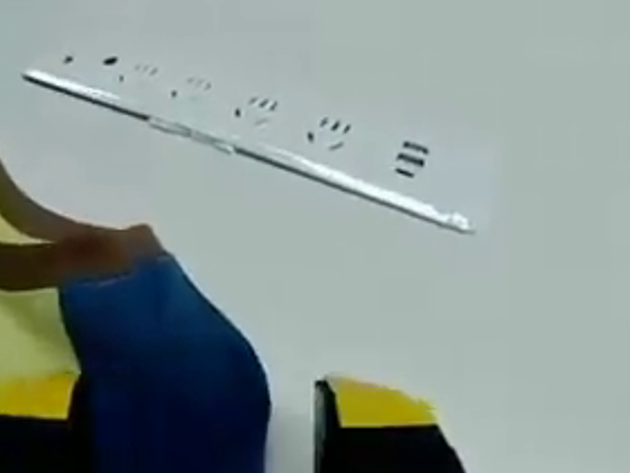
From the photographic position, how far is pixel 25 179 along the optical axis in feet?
0.66

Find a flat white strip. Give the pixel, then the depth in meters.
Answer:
[235, 145], 0.226 meters

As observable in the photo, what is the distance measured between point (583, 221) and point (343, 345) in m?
0.13

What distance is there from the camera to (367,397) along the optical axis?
0.10 metres

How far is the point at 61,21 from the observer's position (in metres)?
0.33

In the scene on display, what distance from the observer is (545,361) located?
6.23 inches

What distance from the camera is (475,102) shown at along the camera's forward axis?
26.1cm

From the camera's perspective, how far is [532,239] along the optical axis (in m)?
0.20

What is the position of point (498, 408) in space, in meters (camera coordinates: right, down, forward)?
(0.065, 0.059, 0.147)

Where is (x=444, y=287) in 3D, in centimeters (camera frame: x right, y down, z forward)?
(5.0, 2.0, 17.9)

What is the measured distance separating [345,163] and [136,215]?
98 mm

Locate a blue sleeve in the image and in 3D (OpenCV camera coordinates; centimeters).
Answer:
(167, 404), at (-4.0, 5.0, 12.7)

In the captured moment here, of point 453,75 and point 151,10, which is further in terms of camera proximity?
point 151,10

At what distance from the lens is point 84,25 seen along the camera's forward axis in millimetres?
317

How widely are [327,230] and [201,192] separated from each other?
58mm

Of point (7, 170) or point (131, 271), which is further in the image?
point (7, 170)

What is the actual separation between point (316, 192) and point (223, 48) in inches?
5.73

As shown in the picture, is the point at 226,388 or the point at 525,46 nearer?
the point at 226,388

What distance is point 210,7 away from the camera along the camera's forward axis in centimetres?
33.8
